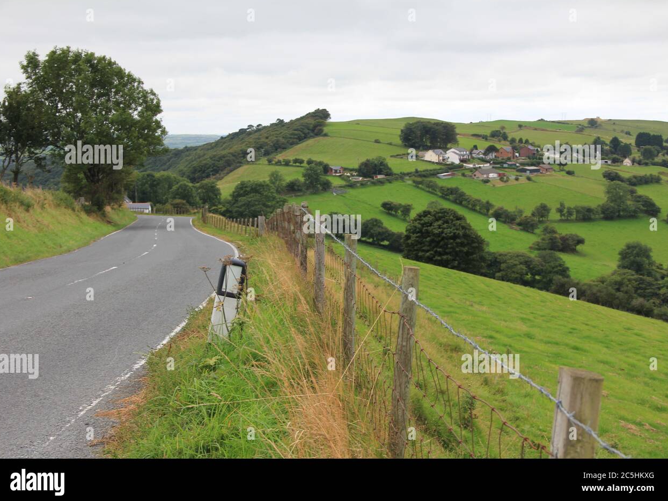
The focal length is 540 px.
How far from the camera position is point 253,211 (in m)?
75.8

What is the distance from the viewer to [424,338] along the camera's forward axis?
11563 millimetres

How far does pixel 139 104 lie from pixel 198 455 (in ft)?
148

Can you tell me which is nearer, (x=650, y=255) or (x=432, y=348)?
(x=432, y=348)

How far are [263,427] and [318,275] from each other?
2.52 metres

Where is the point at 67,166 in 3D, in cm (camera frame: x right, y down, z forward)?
(-2087, -657, 4249)

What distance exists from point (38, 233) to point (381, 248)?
53694 millimetres

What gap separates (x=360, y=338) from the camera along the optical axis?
705 centimetres

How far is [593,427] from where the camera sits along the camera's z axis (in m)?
2.23

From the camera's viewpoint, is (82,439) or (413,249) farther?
(413,249)

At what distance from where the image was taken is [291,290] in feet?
24.2

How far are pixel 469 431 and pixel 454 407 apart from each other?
603 millimetres

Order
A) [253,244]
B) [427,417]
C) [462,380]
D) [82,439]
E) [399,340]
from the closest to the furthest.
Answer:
[399,340]
[82,439]
[427,417]
[462,380]
[253,244]

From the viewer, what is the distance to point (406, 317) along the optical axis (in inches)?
147

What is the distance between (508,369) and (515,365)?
9252 millimetres

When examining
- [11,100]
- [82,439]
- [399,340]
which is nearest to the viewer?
[399,340]

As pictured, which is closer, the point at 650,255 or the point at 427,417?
the point at 427,417

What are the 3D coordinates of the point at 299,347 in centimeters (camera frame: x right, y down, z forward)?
(-34, 97, 539)

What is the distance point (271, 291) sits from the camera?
8.32 m

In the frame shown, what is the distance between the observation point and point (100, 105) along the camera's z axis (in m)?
42.4

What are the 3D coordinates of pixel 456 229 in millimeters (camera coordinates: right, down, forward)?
(14073, -2361, 62327)

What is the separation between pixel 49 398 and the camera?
224 inches

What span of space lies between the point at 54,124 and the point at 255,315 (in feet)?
134
